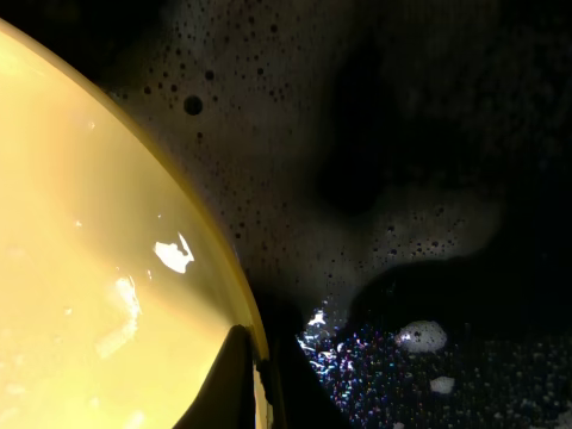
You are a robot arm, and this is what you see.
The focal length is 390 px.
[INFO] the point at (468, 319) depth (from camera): 9.7cm
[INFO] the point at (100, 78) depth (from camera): 8.1cm
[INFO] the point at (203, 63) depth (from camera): 7.9cm
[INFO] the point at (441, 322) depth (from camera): 9.8cm
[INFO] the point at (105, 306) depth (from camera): 9.9cm
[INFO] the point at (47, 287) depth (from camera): 9.7cm
